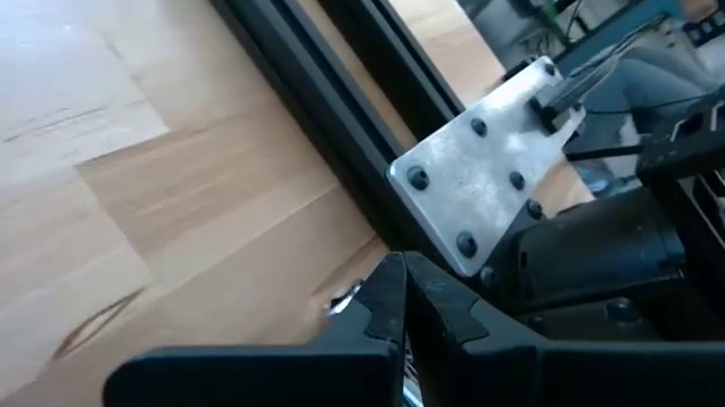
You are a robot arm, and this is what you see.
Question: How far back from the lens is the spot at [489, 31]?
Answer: Roughly 216.7cm from the viewpoint.

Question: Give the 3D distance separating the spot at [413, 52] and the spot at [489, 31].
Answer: About 232.7cm apart.

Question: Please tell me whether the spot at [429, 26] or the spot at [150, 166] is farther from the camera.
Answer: The spot at [429, 26] is the more distant one.

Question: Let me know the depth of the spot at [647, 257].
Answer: Looks like 9.8cm.

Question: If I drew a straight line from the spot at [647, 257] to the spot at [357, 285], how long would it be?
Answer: Around 9.0cm.

